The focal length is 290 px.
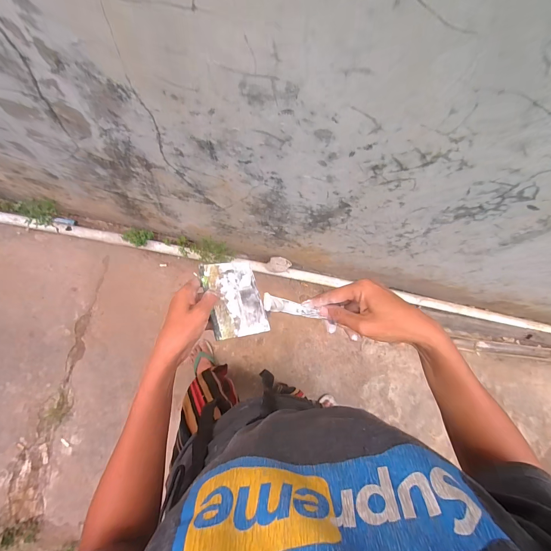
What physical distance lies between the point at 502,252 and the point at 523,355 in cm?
88.9

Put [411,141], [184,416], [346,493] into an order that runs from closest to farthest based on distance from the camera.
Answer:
[346,493] → [411,141] → [184,416]

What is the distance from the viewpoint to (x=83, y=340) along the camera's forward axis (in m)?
1.161

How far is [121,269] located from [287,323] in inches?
29.54

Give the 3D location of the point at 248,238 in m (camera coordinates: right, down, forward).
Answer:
(-0.100, -0.137, 1.089)

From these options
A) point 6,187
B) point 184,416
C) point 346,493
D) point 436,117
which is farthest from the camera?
point 6,187

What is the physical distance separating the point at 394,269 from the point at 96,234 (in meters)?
1.214

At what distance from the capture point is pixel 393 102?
0.427m

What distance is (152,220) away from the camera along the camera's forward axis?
3.596 ft

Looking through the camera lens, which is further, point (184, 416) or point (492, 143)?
point (184, 416)

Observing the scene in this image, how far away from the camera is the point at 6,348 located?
1097 mm

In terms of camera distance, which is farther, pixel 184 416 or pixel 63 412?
pixel 63 412

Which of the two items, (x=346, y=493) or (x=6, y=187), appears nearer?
(x=346, y=493)

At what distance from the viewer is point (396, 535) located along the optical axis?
0.596 feet

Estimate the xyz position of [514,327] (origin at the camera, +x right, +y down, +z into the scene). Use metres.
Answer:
(1.123, 0.244, 1.374)

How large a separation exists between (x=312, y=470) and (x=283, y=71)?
1.587 feet

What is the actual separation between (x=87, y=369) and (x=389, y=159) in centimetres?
126.0

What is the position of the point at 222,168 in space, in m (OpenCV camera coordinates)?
(-0.124, -0.250, 0.682)

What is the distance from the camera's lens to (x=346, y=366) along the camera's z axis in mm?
1291

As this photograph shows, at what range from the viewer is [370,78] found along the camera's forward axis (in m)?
0.402

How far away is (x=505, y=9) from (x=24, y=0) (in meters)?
0.586

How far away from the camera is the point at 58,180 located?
919 millimetres

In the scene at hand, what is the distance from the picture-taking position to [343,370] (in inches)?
50.66
